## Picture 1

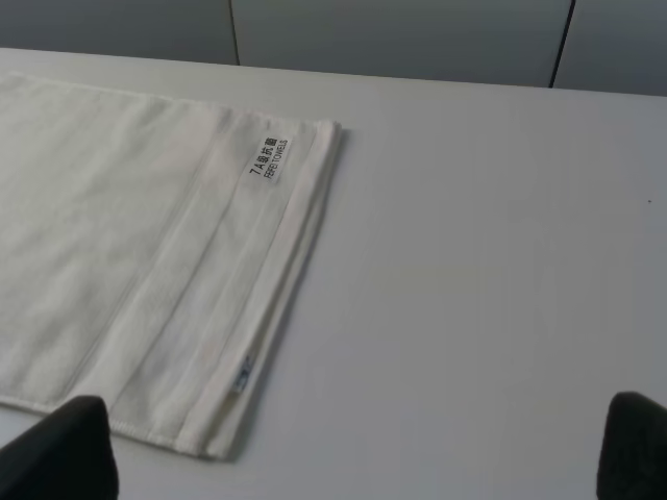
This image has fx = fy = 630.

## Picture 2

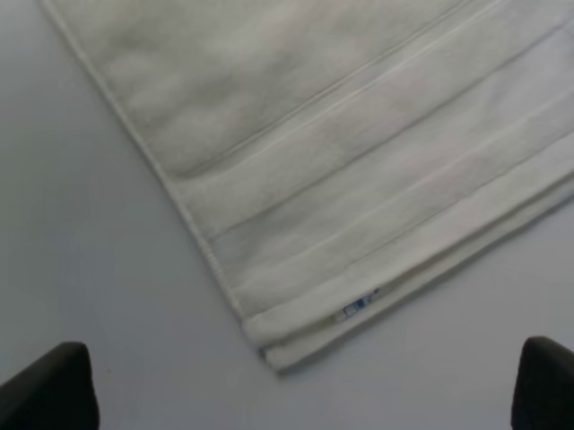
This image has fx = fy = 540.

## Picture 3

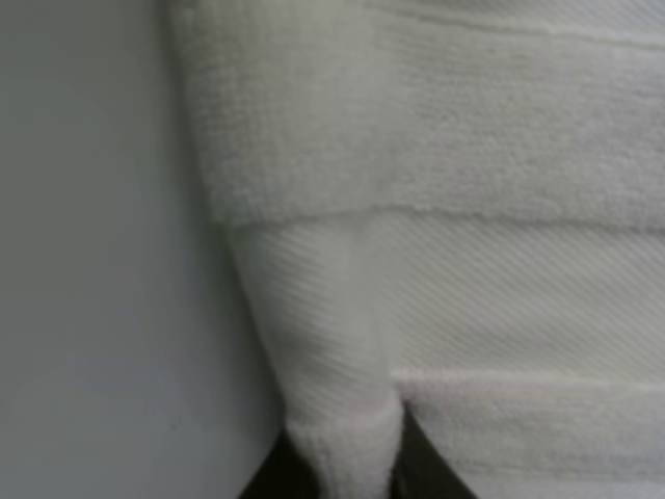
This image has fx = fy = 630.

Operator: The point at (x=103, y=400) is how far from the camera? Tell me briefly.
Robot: Estimated at 10.3cm.
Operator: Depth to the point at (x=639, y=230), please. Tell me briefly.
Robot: Close to 9.4cm.
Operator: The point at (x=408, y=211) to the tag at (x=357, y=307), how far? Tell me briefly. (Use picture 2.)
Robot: It's about 5.8cm.
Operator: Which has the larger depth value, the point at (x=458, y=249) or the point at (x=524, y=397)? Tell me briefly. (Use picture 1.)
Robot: My answer is the point at (x=458, y=249).
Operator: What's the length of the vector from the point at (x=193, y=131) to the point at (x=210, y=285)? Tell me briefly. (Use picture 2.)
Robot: I get 8.4cm.
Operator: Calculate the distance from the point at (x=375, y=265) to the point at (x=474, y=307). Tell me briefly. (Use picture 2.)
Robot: Around 5.6cm.
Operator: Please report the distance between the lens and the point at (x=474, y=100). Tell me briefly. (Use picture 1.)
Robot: That's 60.5cm.
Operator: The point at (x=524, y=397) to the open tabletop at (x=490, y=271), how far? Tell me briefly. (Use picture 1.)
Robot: Somewhere around 10.2cm.
